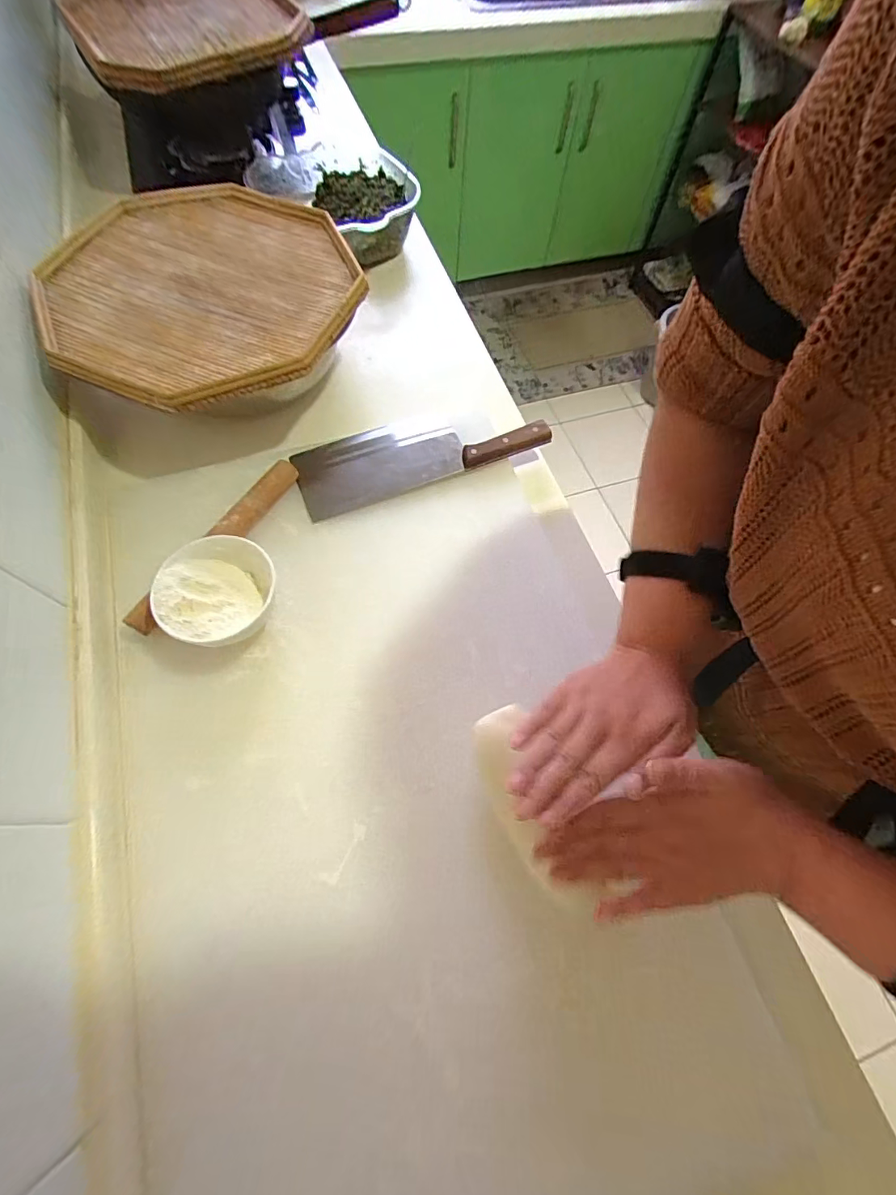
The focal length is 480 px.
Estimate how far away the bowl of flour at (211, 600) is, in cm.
48.5
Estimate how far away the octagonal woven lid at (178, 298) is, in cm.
59.7
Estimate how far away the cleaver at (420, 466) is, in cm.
59.2
